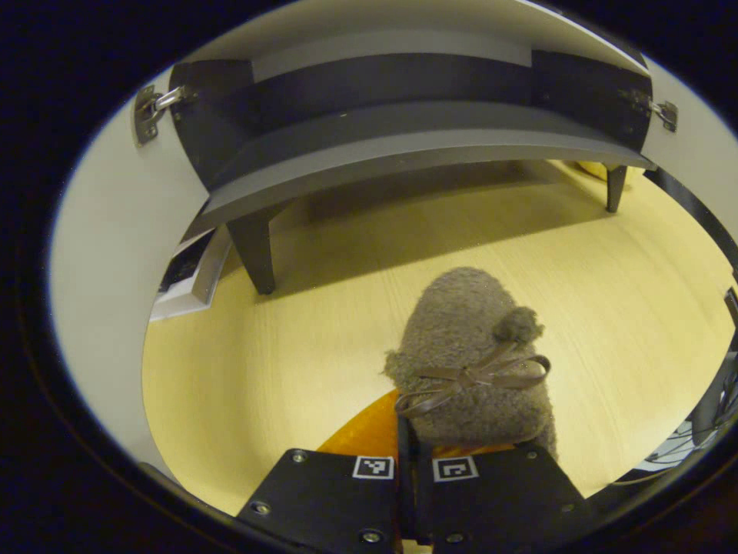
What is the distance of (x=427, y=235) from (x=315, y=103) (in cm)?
28.0

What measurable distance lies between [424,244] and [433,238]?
1.3cm

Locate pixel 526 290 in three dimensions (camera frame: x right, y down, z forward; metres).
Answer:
(0.138, 0.014, 0.185)

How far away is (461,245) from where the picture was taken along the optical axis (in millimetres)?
234

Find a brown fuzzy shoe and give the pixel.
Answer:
[470, 362]

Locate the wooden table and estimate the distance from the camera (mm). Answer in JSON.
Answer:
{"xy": [608, 308], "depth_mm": 145}

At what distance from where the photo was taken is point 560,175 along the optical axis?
0.954ft

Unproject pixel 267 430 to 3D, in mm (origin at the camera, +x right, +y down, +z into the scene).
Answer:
(-89, 137, 148)

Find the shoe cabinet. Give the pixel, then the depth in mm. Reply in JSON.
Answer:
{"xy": [409, 146], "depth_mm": 140}

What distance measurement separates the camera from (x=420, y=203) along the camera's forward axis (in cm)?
29.2

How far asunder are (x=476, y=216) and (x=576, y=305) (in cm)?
15.9

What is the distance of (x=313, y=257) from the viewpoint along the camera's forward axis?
26.4 centimetres

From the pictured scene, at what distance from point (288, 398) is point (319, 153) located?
0.21 metres

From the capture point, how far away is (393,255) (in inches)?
9.58

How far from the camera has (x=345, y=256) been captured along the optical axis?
25.5cm

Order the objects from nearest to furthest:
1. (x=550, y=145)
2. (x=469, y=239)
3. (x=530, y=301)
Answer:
1. (x=550, y=145)
2. (x=530, y=301)
3. (x=469, y=239)

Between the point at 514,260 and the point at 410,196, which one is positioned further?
the point at 410,196

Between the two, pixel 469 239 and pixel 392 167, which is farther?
pixel 469 239

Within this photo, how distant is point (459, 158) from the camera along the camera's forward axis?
0.452 ft

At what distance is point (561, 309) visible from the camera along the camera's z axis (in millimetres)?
163
